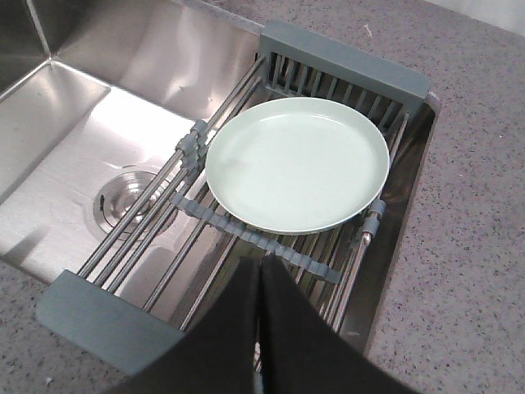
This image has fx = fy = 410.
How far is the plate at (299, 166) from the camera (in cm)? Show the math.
Physical size ≈ 17.8 cm
Edges: (206, 166), (388, 166)
Apparent size = 388 - 206 = 182 px
Distance = focal length * physical size / apparent size = 410 * 17.8 / 182 = 40.1 cm
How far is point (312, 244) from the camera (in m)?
0.399
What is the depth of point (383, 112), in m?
0.463
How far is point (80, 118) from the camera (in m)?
0.618
